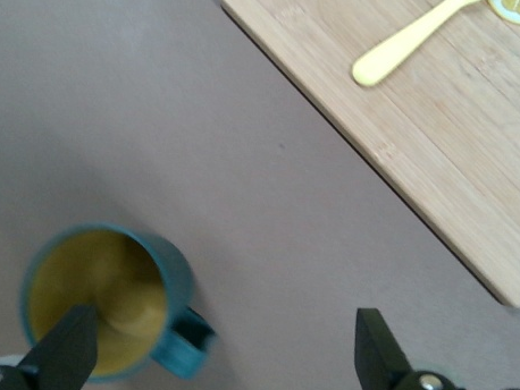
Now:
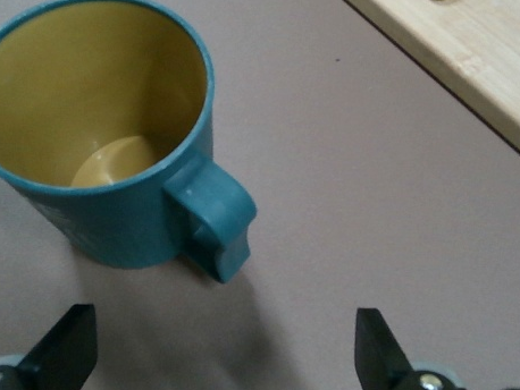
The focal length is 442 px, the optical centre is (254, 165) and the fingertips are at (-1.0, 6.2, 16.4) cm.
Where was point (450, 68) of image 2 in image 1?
[369, 155]
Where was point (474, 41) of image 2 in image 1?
[391, 127]
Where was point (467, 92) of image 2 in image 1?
[382, 174]
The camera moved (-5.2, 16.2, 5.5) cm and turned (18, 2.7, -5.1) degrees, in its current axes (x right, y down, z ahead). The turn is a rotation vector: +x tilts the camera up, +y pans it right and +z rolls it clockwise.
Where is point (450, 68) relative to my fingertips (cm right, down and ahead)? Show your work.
Same point in image 1: (369, 155)
Lens distortion: small
Without the rotation = (369, 155) rotated by (-18, -2.7, 5.1) degrees = (346, 307)
Parallax in y = 307 - 68 = 239 px
Pixels from centre = 307 - 165 = 142 px
Depth = (focal length * move down - pixels from centre * move ahead) / parallax = (442 * 16.2 - 142 * 5.5) / 239 = (7160.4 - 781) / 239 = 6379.4 / 239 = 26.7 cm
Right of the camera = (x - centre x) * depth / focal length = (450 - 254) * 26.7 / 442 = 11.8 cm
Down from the camera = (y - centre y) * depth / focal length = (68 - 165) * 26.7 / 442 = -5.9 cm
From the fingertips = (right, down, depth) - fingertips = (11.8, -5.9, 26.7) - (-1.0, 6.2, 16.4) = (12.8, -12.1, 10.3) cm
Would closing now pinch that exact spot? no
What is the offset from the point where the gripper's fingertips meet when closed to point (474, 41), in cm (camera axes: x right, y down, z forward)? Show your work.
Same point in image 1: (391, 127)
Lens distortion: small
Without the rotation = (391, 127) rotated by (-18, -2.7, 5.1) degrees = (368, 279)
Parallax in y = 279 - 41 = 238 px
Pixels from centre = 279 - 165 = 114 px
Depth = (focal length * move down - pixels from centre * move ahead) / parallax = (442 * 16.2 - 114 * 5.5) / 238 = (7160.4 - 627) / 238 = 6533.4 / 238 = 27.5 cm
Right of the camera: about 13.9 cm
Down from the camera: about -7.8 cm
From the fingertips = (right, down, depth) - fingertips = (13.9, -7.8, 27.5) - (-1.0, 6.2, 16.4) = (14.9, -14.0, 11.1) cm
Would closing now pinch that exact spot? no
